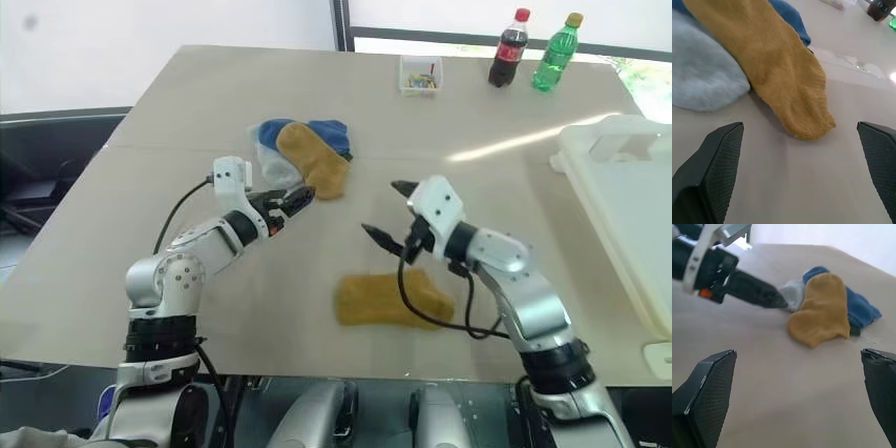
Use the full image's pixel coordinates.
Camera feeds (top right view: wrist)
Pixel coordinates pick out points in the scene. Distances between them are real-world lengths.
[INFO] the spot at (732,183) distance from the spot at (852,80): 23 cm
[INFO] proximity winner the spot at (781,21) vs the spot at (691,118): the spot at (691,118)
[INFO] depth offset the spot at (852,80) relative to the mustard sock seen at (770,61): 11 cm
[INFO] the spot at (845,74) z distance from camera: 27 cm
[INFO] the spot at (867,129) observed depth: 9 cm
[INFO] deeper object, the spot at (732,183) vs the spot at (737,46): the spot at (737,46)
